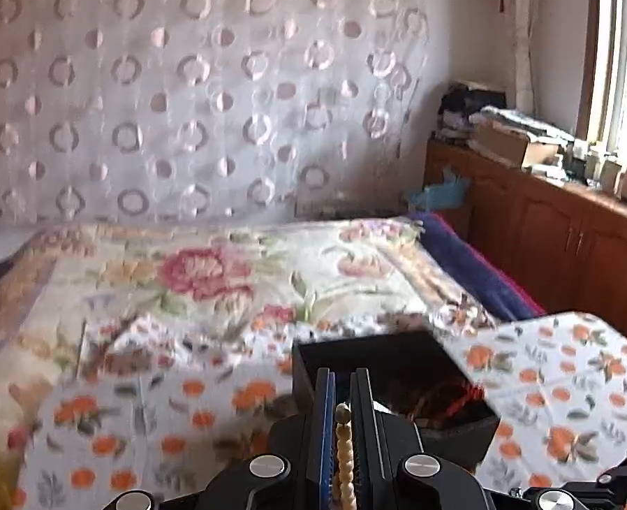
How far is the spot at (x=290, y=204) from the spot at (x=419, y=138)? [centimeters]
81.2 centimeters

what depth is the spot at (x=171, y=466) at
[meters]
0.288 meters

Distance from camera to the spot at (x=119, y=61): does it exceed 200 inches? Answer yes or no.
no

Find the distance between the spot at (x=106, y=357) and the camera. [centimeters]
73.0 centimeters

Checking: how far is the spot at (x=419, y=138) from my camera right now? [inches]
90.4 inches

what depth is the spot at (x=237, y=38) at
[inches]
72.0 inches

